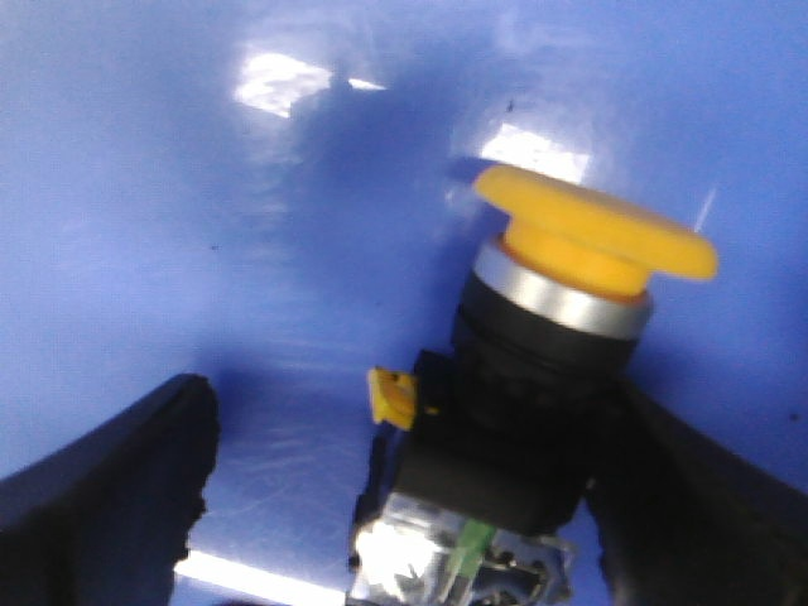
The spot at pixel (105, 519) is 5.4 cm above the tabletop.
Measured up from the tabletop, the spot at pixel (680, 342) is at 0.0 cm.
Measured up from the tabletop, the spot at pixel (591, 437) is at 2.6 cm.
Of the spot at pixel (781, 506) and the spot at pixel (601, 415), the spot at pixel (781, 506) is higher.
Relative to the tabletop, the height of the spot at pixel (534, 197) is 3.3 cm.
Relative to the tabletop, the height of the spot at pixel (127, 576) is 4.8 cm.
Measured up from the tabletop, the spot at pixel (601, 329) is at 3.3 cm.
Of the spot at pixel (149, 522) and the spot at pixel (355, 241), the spot at pixel (149, 522) is higher.
